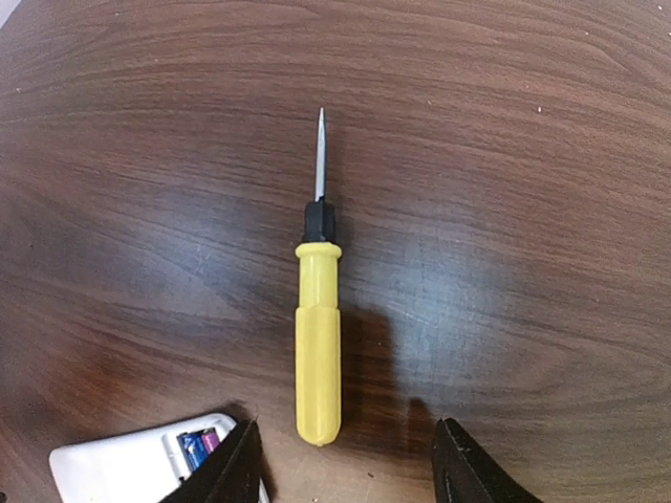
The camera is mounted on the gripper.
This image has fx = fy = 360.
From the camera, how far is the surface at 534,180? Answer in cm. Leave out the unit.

15.2

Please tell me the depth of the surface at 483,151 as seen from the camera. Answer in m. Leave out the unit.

0.159

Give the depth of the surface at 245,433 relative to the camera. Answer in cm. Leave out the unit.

8.2

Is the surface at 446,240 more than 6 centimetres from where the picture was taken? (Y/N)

Y

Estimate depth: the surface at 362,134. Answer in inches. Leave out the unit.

6.6

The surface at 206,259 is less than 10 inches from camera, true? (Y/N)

Y

